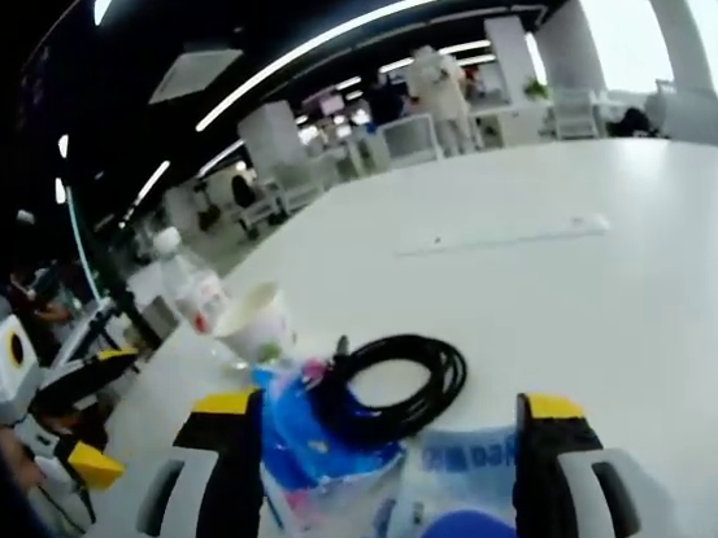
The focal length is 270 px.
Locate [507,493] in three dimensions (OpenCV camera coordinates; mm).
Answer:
(72, 116, 90)

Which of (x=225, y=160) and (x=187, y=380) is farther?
(x=225, y=160)

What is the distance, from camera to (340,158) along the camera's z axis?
137.46 inches

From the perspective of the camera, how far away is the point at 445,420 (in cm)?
15.7

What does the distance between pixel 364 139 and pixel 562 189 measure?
4828 millimetres

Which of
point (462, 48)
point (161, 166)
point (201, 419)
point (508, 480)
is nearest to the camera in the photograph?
point (201, 419)

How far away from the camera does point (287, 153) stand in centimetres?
486.0

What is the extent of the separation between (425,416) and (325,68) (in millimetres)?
5779

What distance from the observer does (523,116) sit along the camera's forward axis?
2.10 metres

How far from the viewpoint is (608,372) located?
0.392 feet

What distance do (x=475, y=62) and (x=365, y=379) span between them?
5815 mm

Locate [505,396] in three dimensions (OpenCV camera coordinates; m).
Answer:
(0.097, 0.086, 0.152)

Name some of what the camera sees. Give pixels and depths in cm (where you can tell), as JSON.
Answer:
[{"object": "cable", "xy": [391, 379]}, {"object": "pouch", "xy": [456, 502], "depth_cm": 10.1}]

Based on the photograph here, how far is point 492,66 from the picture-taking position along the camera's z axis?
3687mm

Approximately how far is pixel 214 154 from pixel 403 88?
166.47 inches

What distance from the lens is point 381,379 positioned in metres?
0.21

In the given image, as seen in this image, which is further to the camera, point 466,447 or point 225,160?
point 225,160

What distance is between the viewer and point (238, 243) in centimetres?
431.4
